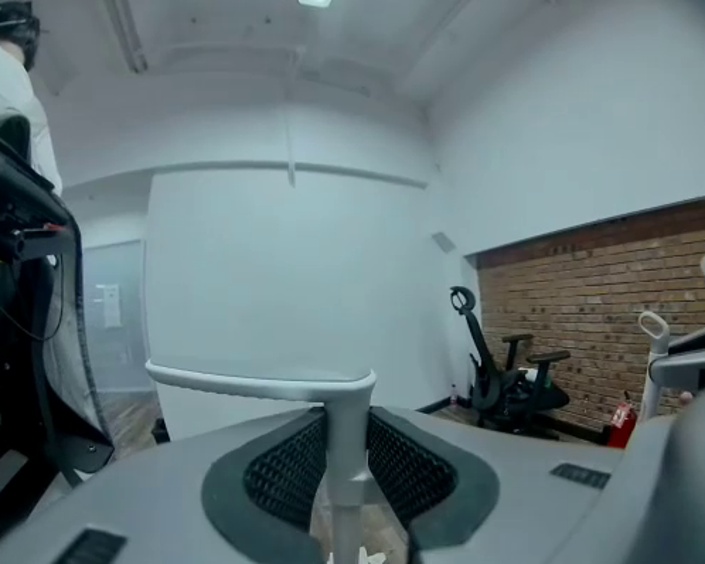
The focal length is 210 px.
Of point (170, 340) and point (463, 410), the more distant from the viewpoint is point (463, 410).
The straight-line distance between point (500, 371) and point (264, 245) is 1.67 m.
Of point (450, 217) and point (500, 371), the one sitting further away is point (450, 217).
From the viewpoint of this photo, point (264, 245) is 1.36 m away.
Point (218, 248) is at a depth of 1.25 m.
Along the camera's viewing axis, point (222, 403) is 1.13 m out.
